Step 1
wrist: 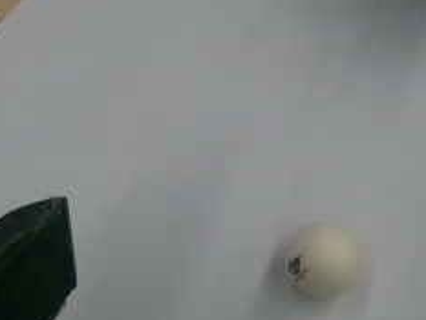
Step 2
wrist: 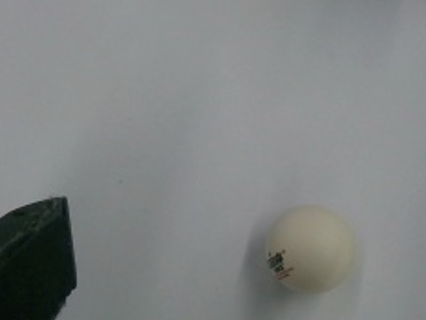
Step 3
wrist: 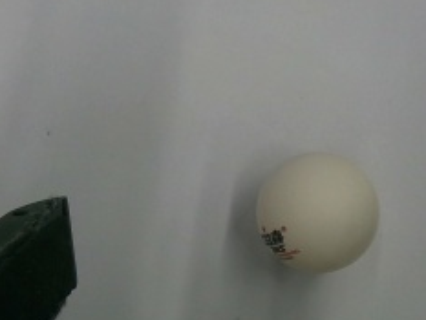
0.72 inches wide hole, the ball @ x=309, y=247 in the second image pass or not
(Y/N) N
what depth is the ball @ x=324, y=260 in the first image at The camera is 7.8 inches from the ball @ x=324, y=260 in the first image.
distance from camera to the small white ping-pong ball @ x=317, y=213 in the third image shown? That's 4.7 inches.
